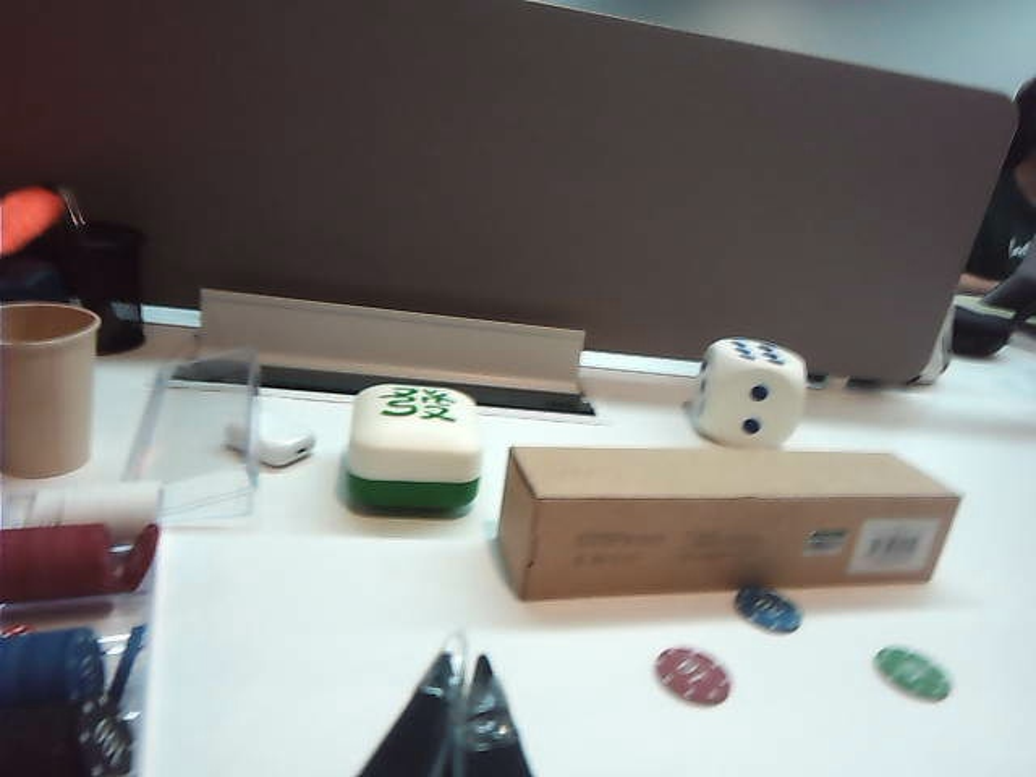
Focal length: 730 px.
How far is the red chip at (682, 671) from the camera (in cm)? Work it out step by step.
True size ≈ 3.8 cm
Endpoints: (656, 662), (729, 689)
Size in pixels = √((729 − 656)² + (689 − 662)²) = 78 px
Distance = focal length × true size ÷ size in pixels = 730 × 3.8 ÷ 78 = 35.6 cm
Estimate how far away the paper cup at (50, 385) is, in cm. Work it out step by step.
True size ≈ 11.0 cm
Endpoints: (50, 303), (50, 475)
Size in pixels = 475 − 303 = 172 px
Distance = focal length × true size ÷ size in pixels = 730 × 11.0 ÷ 172 = 46.7 cm
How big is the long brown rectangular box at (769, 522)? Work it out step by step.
True size ≈ 29.5 cm
Endpoints: (501, 522), (951, 522)
Size in pixels = 951 − 501 = 450 px
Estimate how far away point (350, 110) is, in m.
0.66
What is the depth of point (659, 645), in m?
0.40
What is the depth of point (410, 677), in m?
0.35
